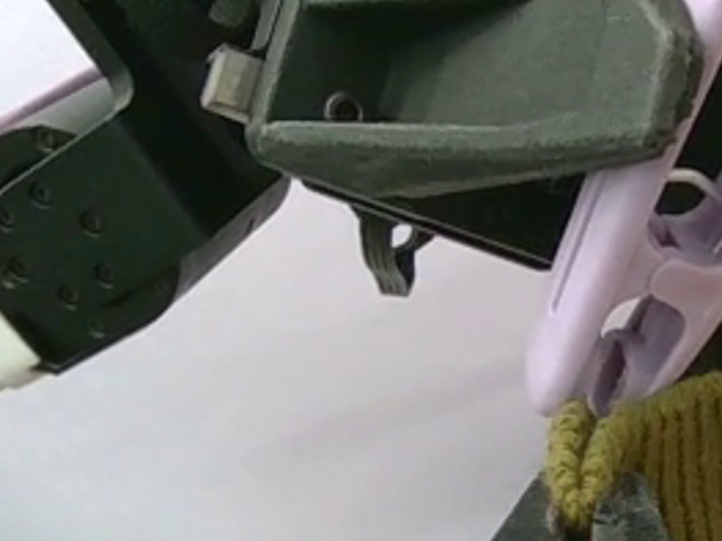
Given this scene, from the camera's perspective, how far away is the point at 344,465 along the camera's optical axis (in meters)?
0.797

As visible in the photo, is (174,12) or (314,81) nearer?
(314,81)

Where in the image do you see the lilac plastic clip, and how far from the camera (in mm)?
(701, 229), 147 mm

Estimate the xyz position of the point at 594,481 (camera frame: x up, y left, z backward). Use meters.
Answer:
(-0.024, -0.027, -0.134)

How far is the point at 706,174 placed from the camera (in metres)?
0.149

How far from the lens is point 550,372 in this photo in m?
0.143

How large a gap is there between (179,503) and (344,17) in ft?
2.261

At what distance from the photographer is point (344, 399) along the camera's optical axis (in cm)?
77.9

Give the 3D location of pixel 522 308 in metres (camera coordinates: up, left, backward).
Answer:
(-0.023, -0.100, -0.727)

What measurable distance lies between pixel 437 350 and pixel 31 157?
0.467m

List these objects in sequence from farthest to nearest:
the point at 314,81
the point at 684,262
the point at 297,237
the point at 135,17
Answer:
the point at 297,237 > the point at 135,17 > the point at 314,81 > the point at 684,262

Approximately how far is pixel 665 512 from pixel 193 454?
699 mm

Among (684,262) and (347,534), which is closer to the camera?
(684,262)

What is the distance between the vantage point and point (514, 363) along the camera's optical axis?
743 mm

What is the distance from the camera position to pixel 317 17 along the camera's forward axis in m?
0.186

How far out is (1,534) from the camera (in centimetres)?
87.4

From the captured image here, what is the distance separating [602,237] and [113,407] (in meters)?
0.709

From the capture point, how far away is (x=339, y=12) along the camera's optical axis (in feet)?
0.601
